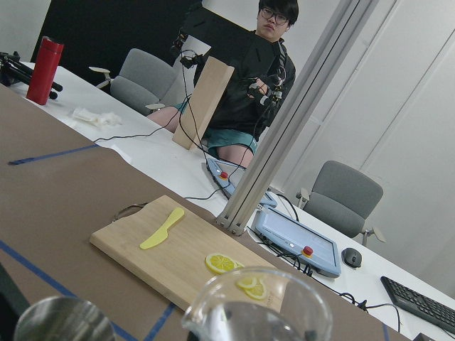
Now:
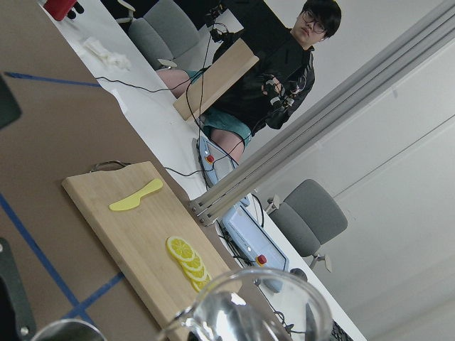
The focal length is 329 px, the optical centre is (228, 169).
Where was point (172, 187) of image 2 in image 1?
[194, 211]
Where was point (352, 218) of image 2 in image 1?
[385, 183]
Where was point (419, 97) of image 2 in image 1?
[401, 44]
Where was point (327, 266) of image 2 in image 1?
[379, 237]
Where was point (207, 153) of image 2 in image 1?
[219, 171]
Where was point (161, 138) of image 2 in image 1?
[171, 173]
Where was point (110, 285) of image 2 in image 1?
[165, 318]
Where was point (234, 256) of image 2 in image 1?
[278, 255]
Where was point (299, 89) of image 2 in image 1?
[282, 79]
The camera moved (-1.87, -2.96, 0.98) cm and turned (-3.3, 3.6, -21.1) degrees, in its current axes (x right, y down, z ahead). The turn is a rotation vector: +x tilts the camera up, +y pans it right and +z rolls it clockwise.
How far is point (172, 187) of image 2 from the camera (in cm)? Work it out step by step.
Same point in image 1: (194, 211)
Lens distortion: small
Corrected for the turn = (194, 211) rotated by (3.3, -3.6, 21.1) degrees = (164, 174)
Disparity in y = 174 − 187 = -13 px
Pixels from centre = 174 − 169 = 5 px
Depth = (focal length × move down − pixels from centre × move ahead) ÷ disparity = (329 × (-2.96) − 5 × 0.98) ÷ (-13) = (-973.84 − 4.9) ÷ (-13) = -978.74 ÷ (-13) = 75.3 cm
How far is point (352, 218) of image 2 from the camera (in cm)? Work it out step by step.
Same point in image 1: (385, 183)
Lens distortion: small
Corrected for the turn = (385, 183) rotated by (3.3, -3.6, 21.1) degrees = (348, 214)
Disparity in x = 348 − 352 = -4 px, too small to triangulate
Estimated depth ≈ 258.6 cm
